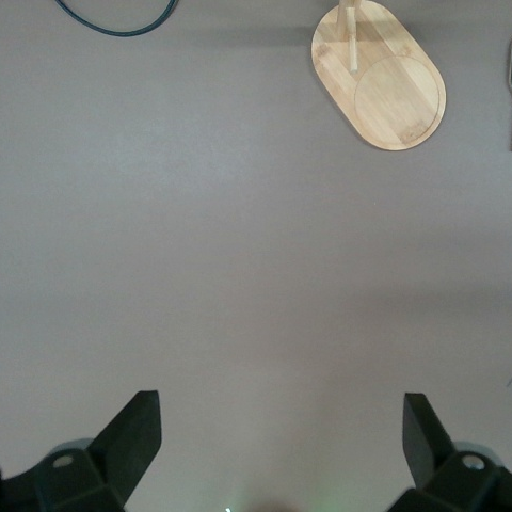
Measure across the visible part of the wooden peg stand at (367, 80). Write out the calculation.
Actual size ≈ 13.8 cm
Edges: (336, 105), (417, 44)
Size in the image = √((417 − 336)² + (105 − 44)²) = 101 px
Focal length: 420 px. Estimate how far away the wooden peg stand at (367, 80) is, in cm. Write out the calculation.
Distance from the camera = focal length × actual size / size in the image = 420 × 13.8 / 101 = 57.4 cm
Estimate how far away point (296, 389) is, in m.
0.67
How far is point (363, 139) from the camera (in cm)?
59.8
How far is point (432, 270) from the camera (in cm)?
62.9
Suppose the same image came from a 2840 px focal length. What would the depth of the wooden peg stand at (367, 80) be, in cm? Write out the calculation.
Distance from the camera = focal length × actual size / size in the image = 2840 × 13.8 / 101 = 388.0 cm
